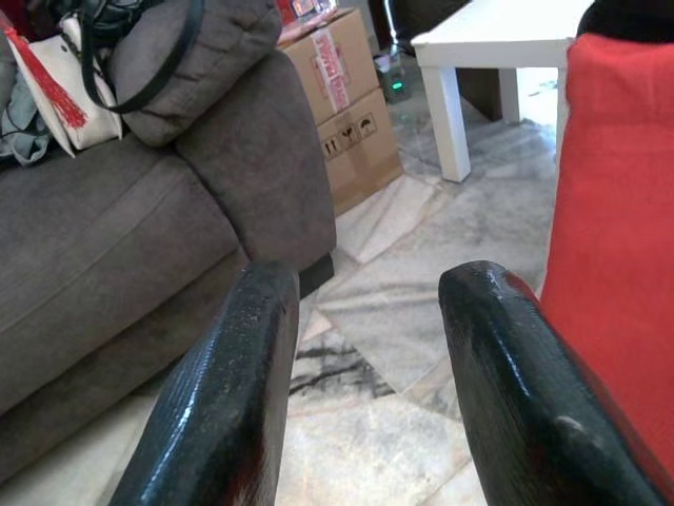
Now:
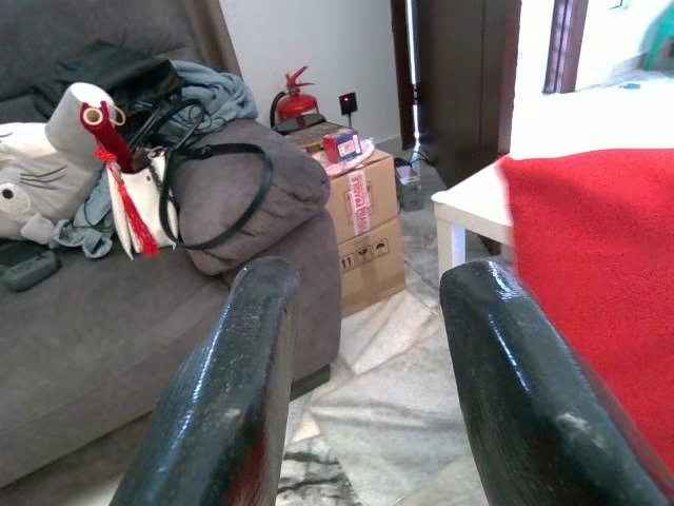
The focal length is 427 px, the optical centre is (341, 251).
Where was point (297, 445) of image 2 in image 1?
[309, 343]
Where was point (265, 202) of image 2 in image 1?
[201, 34]
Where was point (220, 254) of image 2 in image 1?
[161, 110]
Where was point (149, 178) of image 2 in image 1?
[64, 48]
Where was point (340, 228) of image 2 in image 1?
[314, 103]
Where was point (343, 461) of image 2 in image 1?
[361, 347]
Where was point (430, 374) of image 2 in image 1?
[443, 246]
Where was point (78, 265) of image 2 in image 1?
[13, 174]
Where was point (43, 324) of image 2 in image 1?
out of view
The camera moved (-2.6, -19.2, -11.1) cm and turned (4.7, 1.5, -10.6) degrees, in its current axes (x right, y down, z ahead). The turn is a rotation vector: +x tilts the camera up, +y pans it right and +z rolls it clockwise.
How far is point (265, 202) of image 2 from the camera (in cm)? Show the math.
In image 1: (201, 34)
Lens distortion: small
With the camera's turn undone = (201, 34) rotated by (-4.7, -1.5, 10.6) degrees = (232, 53)
Disparity in y = 53 − 202 = -149 px
Pixels from centre = 53 − 251 = -198 px
Depth = (focal length × move down − pixels from centre × move ahead) ÷ disparity = (427 × (-19.2) − (-198) × (-11.1)) ÷ (-149) = (-8198.4 − 2197.8) ÷ (-149) = -10396.2 ÷ (-149) = 69.8 cm
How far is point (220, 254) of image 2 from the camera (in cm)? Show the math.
In image 1: (161, 110)
Lens distortion: small
With the camera's turn undone = (161, 110) rotated by (-4.7, -1.5, 10.6) degrees = (178, 116)
Disparity in y = 116 − 254 = -138 px
Pixels from centre = 116 − 251 = -135 px
Depth = (focal length × move down − pixels from centre × move ahead) ÷ disparity = (427 × (-19.2) − (-135) × (-11.1)) ÷ (-138) = (-8198.4 − 1498.5) ÷ (-138) = -9696.9 ÷ (-138) = 70.3 cm
